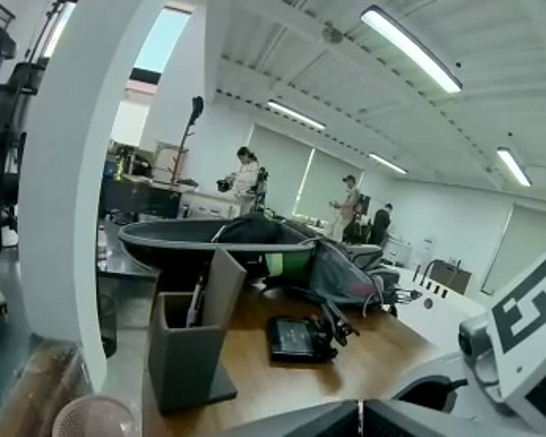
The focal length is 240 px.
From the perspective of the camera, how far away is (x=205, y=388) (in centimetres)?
21.8

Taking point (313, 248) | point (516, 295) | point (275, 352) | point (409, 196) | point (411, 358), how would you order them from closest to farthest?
point (516, 295), point (275, 352), point (411, 358), point (313, 248), point (409, 196)

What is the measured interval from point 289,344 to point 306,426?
0.309m

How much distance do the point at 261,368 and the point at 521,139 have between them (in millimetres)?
3745

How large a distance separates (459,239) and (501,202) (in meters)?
1.070

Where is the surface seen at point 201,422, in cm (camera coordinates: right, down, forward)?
(-8.9, 19.7, 19.5)

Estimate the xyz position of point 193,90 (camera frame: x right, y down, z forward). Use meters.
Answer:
(-1.647, -2.530, 4.841)

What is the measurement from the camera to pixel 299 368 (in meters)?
0.308

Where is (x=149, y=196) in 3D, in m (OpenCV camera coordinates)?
(-0.659, -0.133, 1.316)

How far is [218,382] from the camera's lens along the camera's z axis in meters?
0.251

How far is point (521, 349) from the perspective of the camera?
0.179 feet

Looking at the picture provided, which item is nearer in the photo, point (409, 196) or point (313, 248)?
point (313, 248)

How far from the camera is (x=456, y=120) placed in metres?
2.615

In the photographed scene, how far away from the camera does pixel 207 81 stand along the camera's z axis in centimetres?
454.5

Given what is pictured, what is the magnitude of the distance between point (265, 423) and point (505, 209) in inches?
199.39

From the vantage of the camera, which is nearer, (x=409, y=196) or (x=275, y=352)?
(x=275, y=352)

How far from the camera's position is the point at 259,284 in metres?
0.612

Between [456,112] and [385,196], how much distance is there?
269.0 centimetres

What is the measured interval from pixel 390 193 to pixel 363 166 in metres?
0.855

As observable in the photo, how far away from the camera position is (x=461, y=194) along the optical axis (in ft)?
12.650

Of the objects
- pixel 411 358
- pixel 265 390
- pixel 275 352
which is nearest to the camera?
pixel 265 390

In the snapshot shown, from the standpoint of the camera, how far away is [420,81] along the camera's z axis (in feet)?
7.774

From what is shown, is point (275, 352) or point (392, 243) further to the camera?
point (392, 243)
